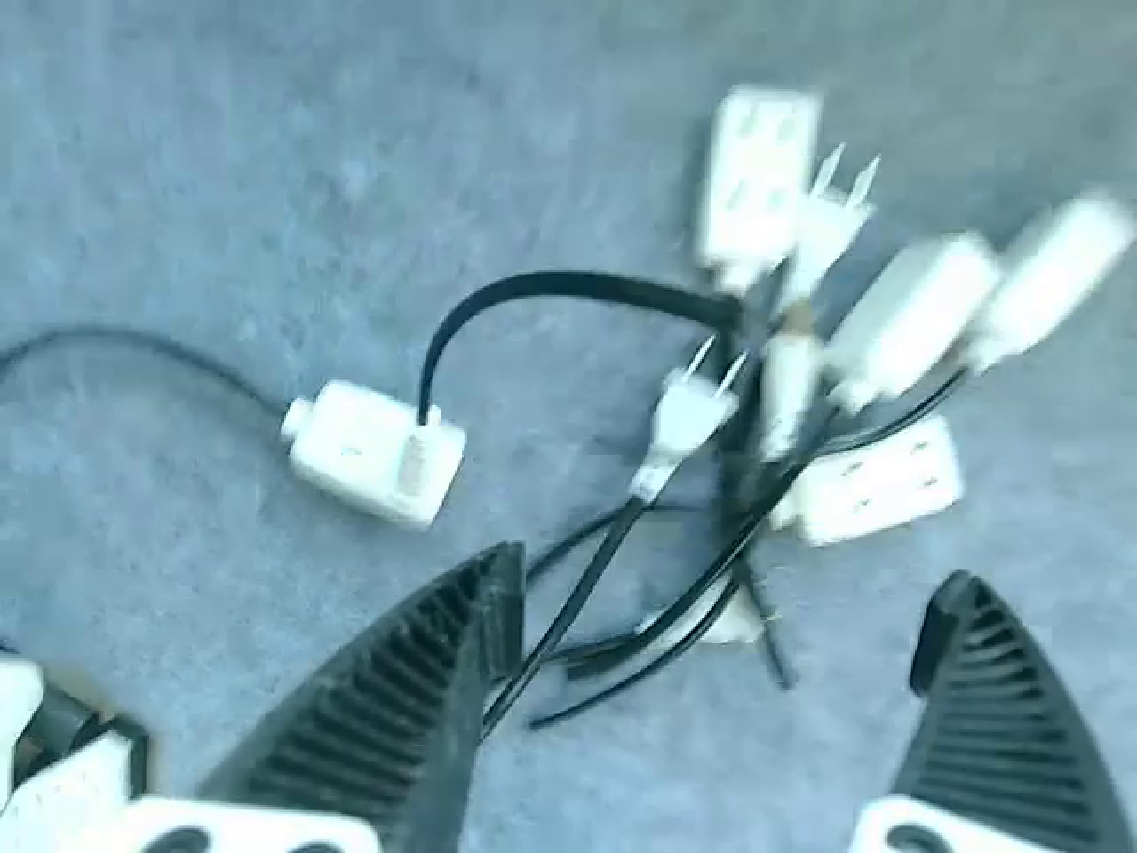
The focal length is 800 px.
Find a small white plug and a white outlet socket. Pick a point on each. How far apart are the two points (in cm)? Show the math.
Small white plug: at (764, 143), depth ~ 24.0 cm
White outlet socket: at (858, 493), depth ~ 25.0 cm
Offset across the image ~ 11.0 cm
Depth offset = 25.0 - 24.0 = 1.0 cm
Total distance = sqrt(offset across the image**2 + depth offset**2) = sqrt(11.0**2 + 1.0**2) = 11.0 cm
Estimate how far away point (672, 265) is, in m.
0.26
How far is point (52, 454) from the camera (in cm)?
27.2
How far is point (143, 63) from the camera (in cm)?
25.8
